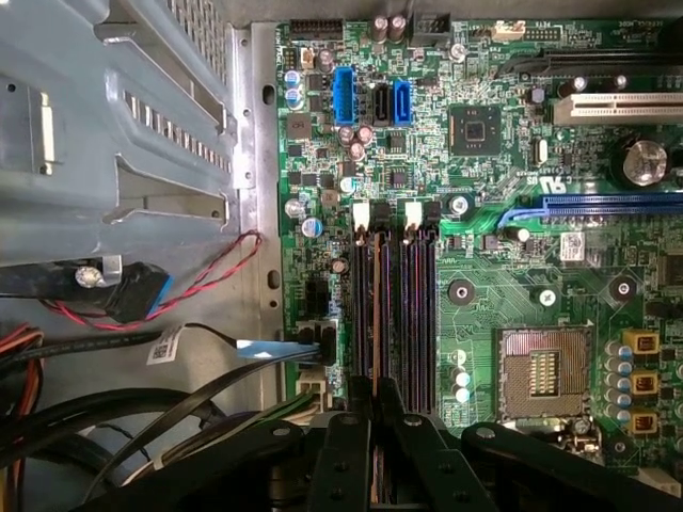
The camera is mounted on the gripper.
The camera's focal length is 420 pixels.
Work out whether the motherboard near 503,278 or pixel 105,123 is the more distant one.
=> The motherboard near 503,278.
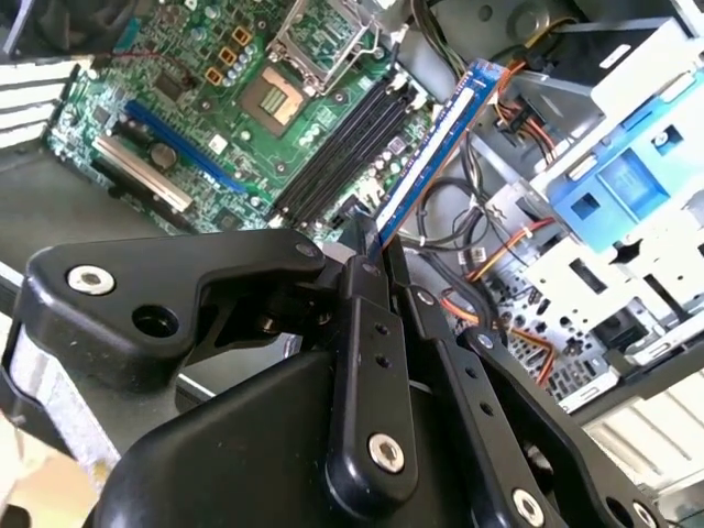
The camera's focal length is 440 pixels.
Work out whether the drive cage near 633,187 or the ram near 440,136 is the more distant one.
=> The drive cage.
